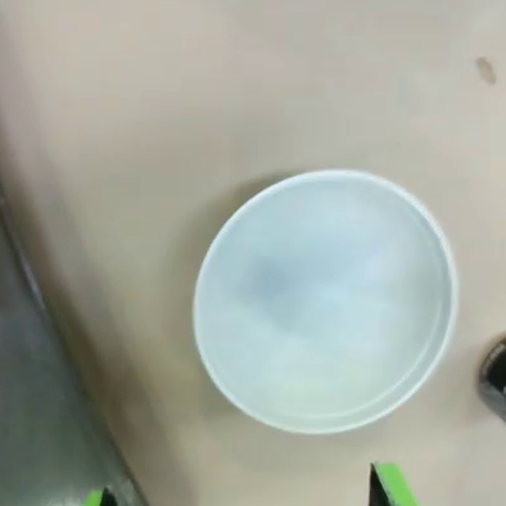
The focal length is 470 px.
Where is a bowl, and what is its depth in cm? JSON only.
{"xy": [326, 294], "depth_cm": 23.4}
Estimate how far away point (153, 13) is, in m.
0.19
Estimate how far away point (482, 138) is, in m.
0.21
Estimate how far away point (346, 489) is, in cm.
26.7
